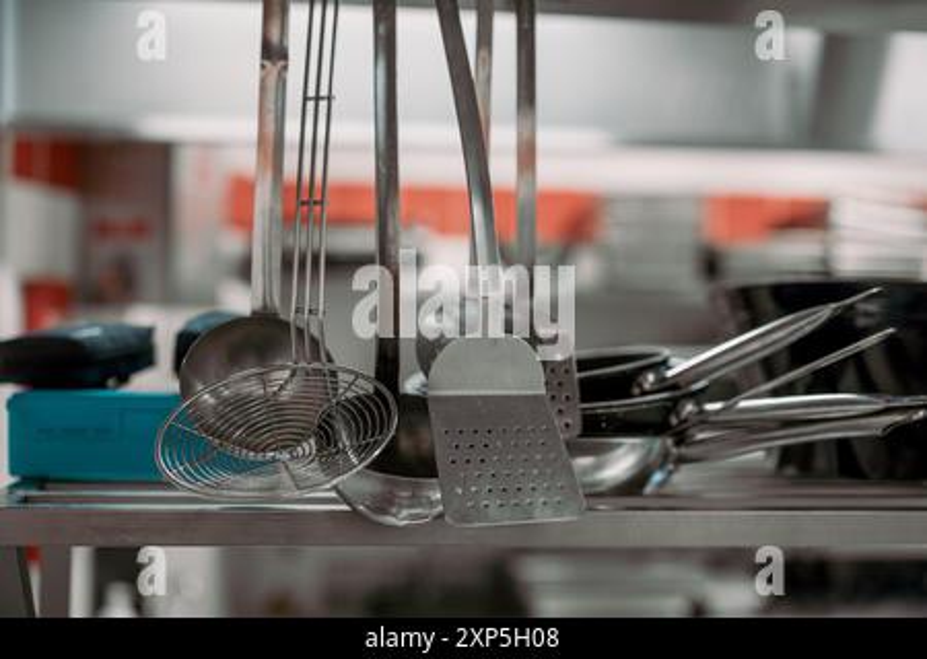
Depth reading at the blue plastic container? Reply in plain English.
I'd estimate 1330 millimetres.
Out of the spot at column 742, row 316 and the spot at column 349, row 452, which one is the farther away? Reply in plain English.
The spot at column 742, row 316 is further away.
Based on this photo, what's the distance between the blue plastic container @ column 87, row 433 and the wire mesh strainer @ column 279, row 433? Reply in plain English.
About 199 millimetres apart.
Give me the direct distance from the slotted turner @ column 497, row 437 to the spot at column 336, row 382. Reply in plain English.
Straight line: 117 millimetres.
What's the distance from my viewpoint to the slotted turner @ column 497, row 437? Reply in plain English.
It's roughly 1184 millimetres from the lens.
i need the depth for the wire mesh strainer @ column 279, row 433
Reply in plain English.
About 1209 millimetres from the camera.
